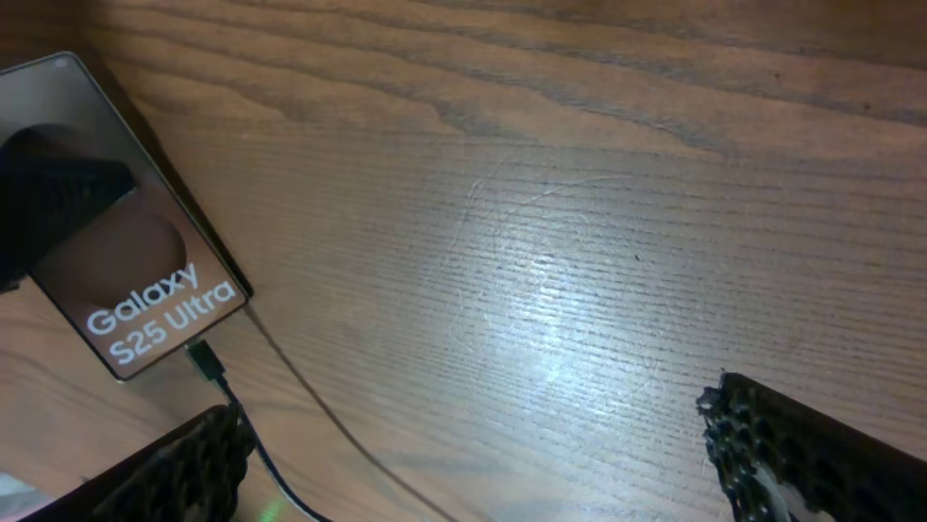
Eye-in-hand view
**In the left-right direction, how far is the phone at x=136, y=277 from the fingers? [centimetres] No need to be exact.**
18 left

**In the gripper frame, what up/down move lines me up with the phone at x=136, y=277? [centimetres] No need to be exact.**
5 down

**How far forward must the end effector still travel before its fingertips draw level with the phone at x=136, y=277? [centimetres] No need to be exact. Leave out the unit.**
16

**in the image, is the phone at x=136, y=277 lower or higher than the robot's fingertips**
higher

